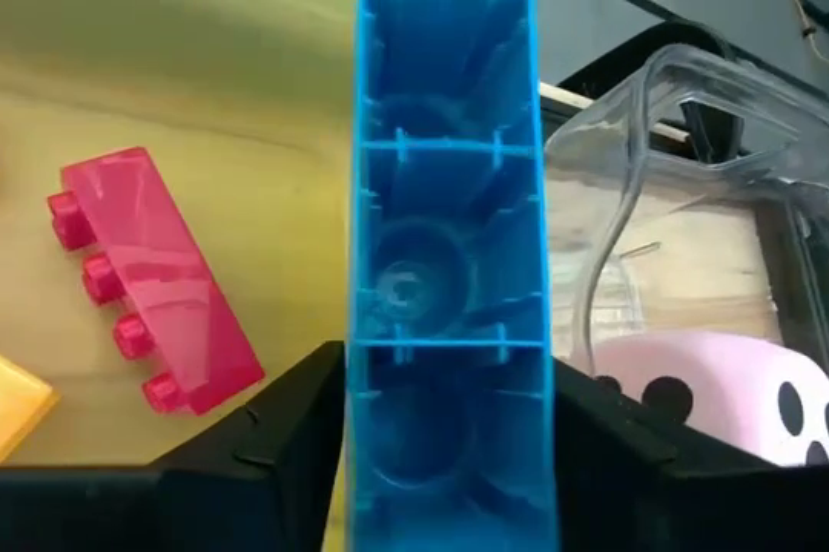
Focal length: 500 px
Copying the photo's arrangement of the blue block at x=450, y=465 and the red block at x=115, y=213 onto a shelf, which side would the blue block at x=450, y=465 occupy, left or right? Right.
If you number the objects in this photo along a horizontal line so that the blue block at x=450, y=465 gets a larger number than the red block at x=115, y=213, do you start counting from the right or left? Left.
